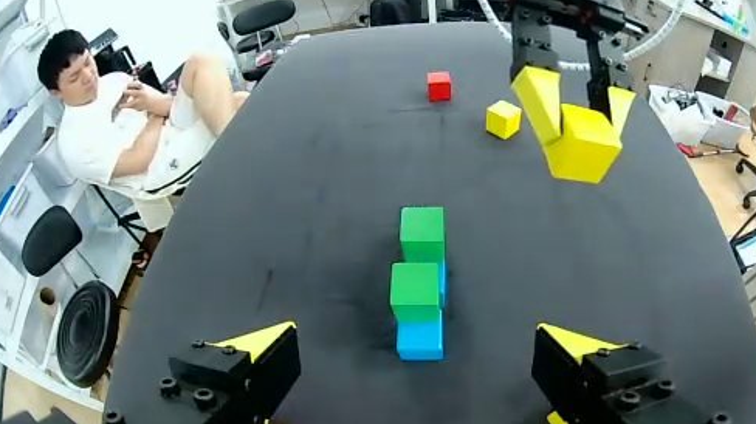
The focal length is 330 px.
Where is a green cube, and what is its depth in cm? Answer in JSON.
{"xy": [422, 225], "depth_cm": 23.2}
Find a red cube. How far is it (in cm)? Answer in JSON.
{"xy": [439, 82], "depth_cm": 41.3}
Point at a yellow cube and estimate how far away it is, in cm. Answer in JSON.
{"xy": [583, 155], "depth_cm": 14.9}
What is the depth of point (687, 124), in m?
1.320
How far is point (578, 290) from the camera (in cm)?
24.7
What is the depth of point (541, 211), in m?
0.302
